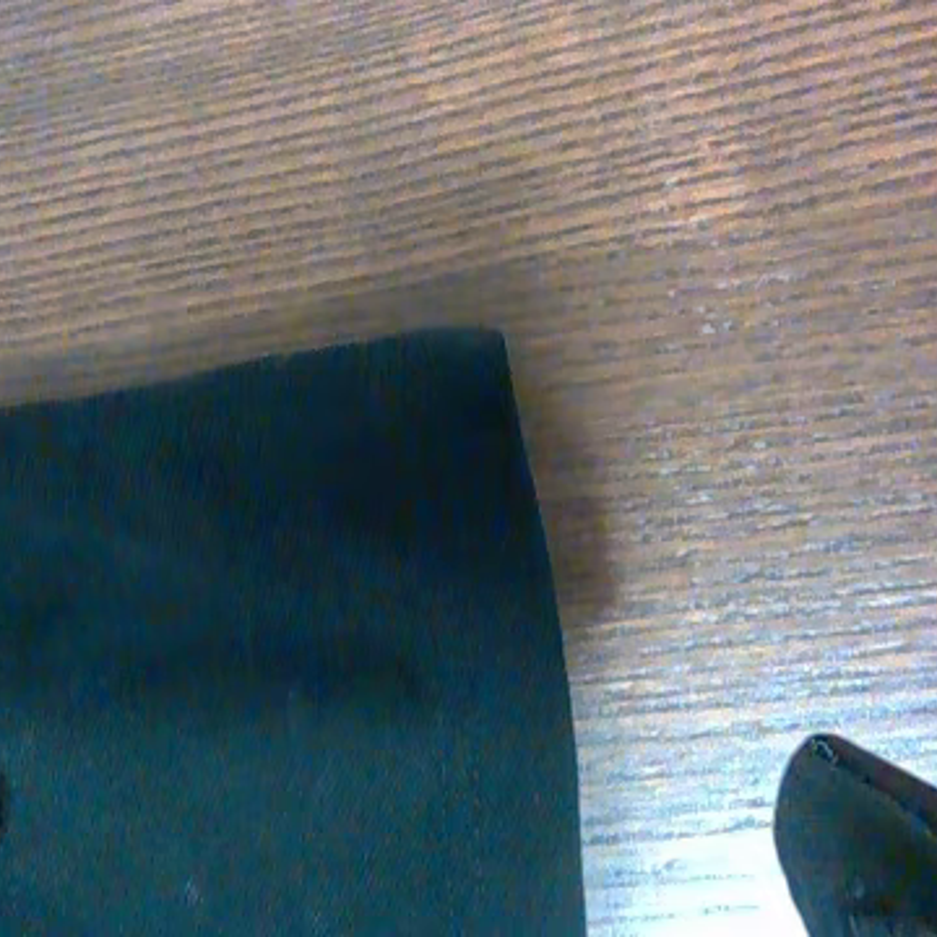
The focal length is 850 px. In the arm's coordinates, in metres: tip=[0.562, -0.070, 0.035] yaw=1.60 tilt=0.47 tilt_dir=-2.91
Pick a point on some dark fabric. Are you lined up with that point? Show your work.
Dark fabric: pixel (196, 576)
Where the gripper would land: (413, 692)
Error right in the image ~ -0.035 m
Error up in the image ~ 0.018 m
Image right, in the arm's axes = (cos(yaw), sin(yaw)) = (cos(1.60), sin(1.60)) = (-0.029, 1.000)
Image up, in the arm's axes = (-sin(yaw), cos(yaw)) = (-1.000, -0.029)
Move = error right * image right + error up * image up = -0.035 * (-0.029, 1.000) + 0.018 * (-1.000, -0.029) = (-0.017, -0.036) m
Goal = tip + move = (0.562, -0.070) + (-0.017, -0.036) = (0.545, -0.106) m
Distance to move = sqrt((-0.017)**2 + (-0.036)**2) = 0.040 m
Lined up (within 0.02 m)? 0.040 >= 0.02, so no
